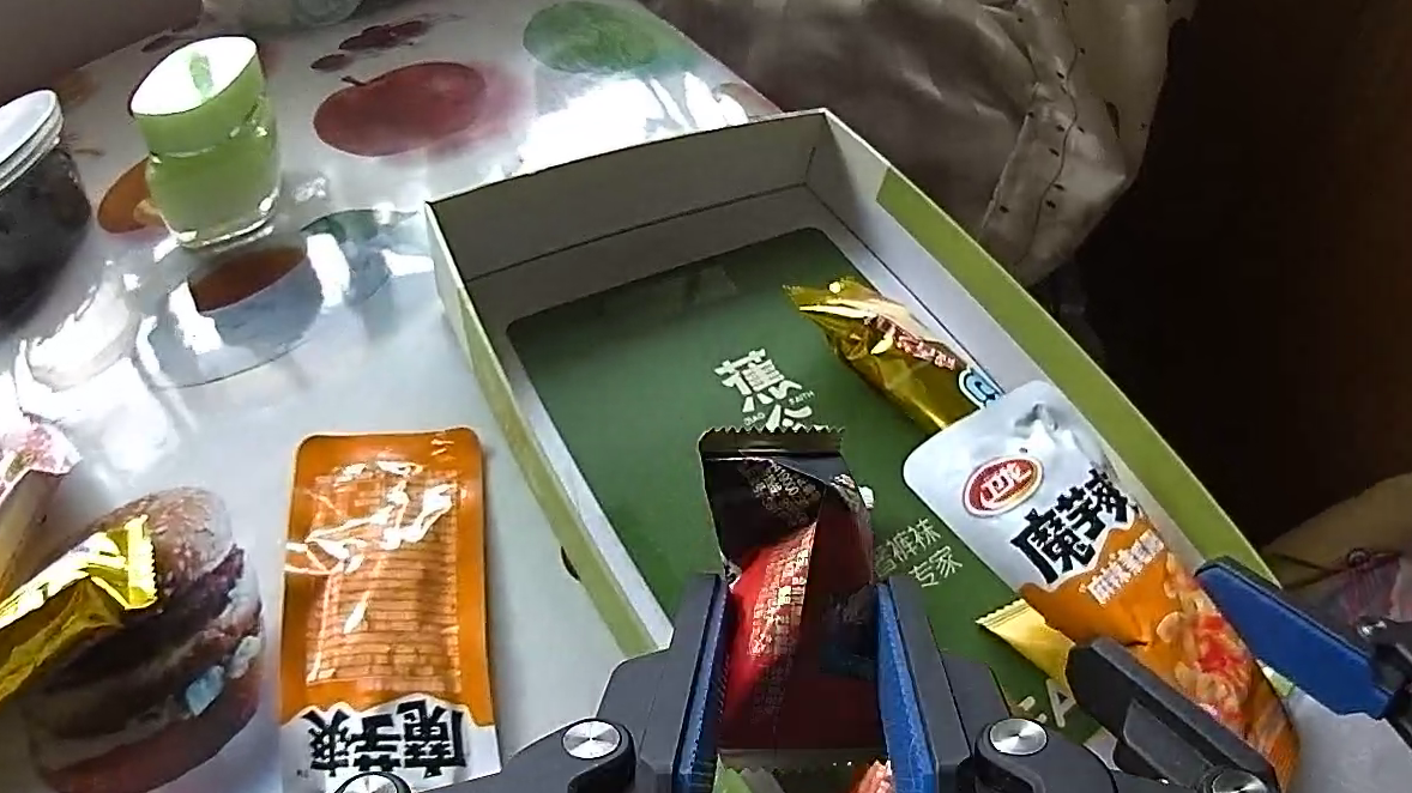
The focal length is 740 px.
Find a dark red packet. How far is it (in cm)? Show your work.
Location: (783, 496)
Opposite edges: (781, 431), (805, 761)
Size in pixels = sqrt((805 - 781)^2 + (761 - 431)^2) = 331 px
Real size: about 5.5 cm
Depth = focal length * real size / size in pixels = 740 * 5.5 / 331 = 12.3 cm
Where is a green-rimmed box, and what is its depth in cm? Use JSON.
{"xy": [575, 268], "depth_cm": 22.5}
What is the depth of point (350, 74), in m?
0.285
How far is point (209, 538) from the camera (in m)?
0.149
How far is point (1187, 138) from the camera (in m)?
0.705
